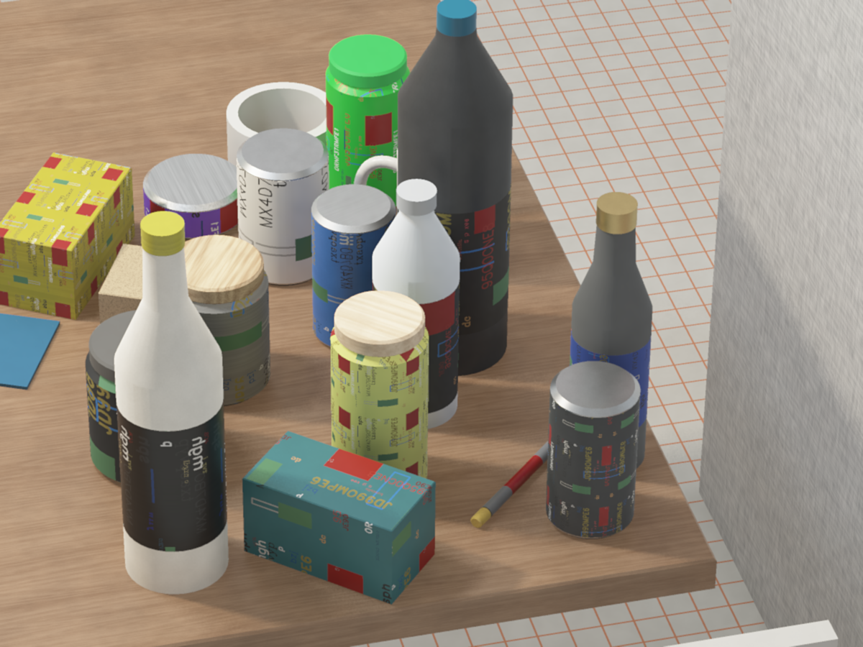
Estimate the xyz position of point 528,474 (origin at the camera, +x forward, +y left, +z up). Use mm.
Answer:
(2735, -74, -114)

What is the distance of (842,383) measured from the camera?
334.4cm

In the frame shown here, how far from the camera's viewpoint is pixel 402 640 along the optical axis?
3675mm

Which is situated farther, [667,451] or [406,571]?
[667,451]

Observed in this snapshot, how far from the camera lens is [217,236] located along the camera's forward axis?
9.183ft

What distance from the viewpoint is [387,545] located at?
2590 mm

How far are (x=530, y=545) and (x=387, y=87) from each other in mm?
467

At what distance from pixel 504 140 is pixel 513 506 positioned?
0.278 m

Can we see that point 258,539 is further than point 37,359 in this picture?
No

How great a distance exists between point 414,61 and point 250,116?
19.7 cm

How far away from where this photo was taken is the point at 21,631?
259.4cm

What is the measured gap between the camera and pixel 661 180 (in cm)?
436.1

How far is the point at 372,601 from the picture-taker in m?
2.624

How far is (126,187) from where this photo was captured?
116.32 inches

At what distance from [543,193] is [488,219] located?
157.3cm

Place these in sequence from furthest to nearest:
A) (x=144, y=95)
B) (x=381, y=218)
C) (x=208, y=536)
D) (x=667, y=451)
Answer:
(x=667, y=451), (x=144, y=95), (x=381, y=218), (x=208, y=536)

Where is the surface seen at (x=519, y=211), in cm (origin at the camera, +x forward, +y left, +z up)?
(303.3, -7.4, 9.4)
